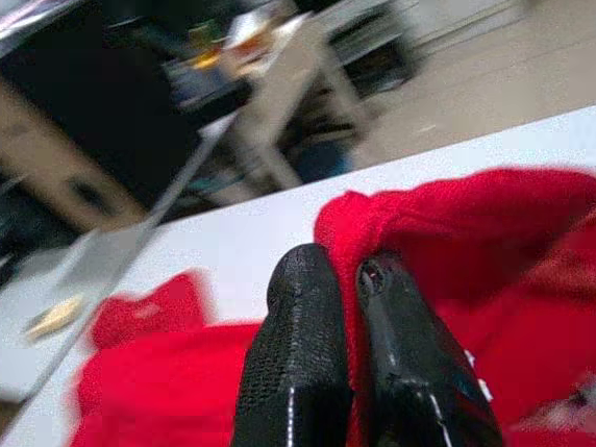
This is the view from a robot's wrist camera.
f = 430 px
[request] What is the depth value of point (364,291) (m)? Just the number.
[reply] 0.072
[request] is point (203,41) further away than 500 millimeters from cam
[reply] yes
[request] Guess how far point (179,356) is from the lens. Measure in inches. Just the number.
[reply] 15.5
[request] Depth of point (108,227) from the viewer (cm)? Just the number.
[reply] 91.4
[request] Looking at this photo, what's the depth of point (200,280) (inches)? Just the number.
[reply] 21.6
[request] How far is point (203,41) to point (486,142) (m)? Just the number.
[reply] 0.870
